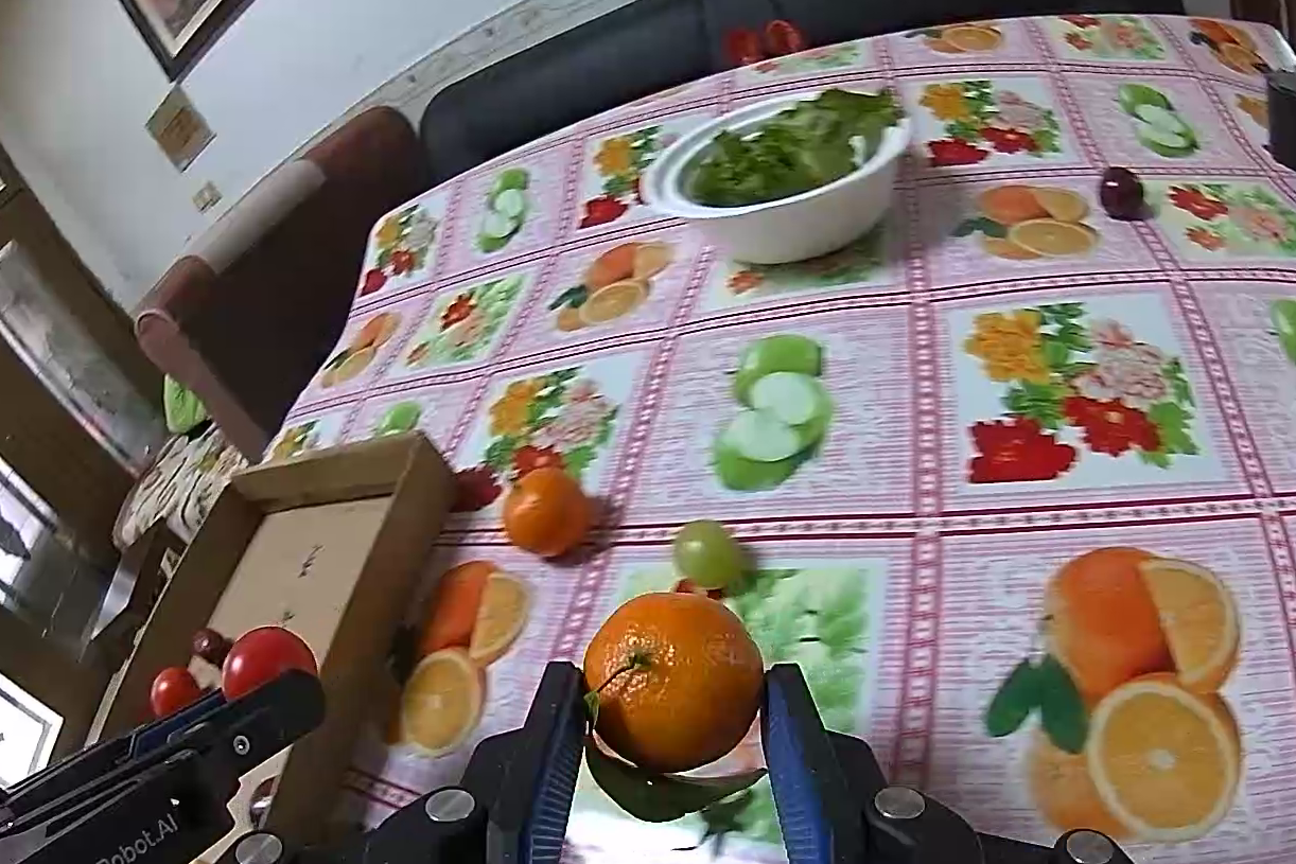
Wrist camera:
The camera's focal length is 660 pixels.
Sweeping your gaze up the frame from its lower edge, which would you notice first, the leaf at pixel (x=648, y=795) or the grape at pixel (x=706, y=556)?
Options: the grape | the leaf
the leaf
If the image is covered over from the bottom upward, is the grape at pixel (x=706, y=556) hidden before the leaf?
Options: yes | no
no
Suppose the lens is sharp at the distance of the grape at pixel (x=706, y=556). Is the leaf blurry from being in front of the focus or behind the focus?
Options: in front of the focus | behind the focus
in front of the focus
